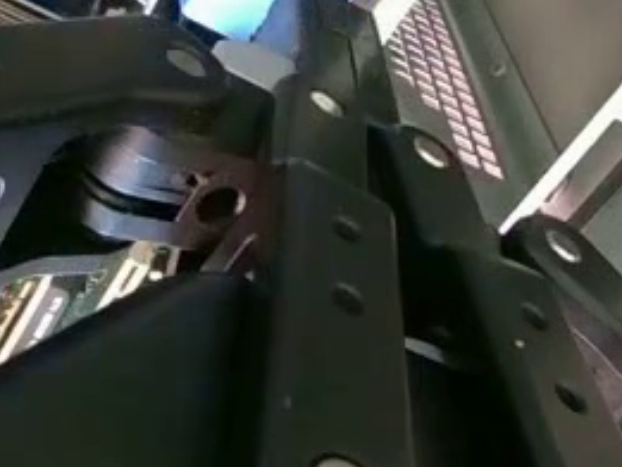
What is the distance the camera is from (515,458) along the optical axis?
0.266 feet

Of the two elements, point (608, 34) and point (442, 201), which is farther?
point (608, 34)

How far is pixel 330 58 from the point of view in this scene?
129 millimetres

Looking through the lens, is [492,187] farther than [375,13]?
Yes

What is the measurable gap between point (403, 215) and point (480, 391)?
0.083ft

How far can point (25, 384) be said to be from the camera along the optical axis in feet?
0.230

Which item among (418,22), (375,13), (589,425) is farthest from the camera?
(418,22)

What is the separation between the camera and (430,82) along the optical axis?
0.234 metres

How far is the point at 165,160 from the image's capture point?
0.111 metres

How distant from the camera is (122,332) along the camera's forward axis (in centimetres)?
7.9

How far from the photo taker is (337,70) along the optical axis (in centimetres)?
12.7

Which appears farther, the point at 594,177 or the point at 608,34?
the point at 608,34

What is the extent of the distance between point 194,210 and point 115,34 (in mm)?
24

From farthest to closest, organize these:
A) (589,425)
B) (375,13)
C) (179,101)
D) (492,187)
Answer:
(492,187) > (375,13) > (179,101) > (589,425)

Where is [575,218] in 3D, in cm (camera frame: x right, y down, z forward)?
(4.7, -0.3, 17.1)

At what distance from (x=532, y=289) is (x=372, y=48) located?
0.053 m

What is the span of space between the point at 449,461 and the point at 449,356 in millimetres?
14

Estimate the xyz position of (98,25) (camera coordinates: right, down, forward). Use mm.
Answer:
(-25, -24, 106)

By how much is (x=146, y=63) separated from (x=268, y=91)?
19 mm

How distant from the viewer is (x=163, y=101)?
0.341 ft

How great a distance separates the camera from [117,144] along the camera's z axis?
10.8 cm

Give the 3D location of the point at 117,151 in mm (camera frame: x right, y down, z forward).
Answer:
(-22, -10, 108)

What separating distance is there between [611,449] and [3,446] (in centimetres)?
4.9
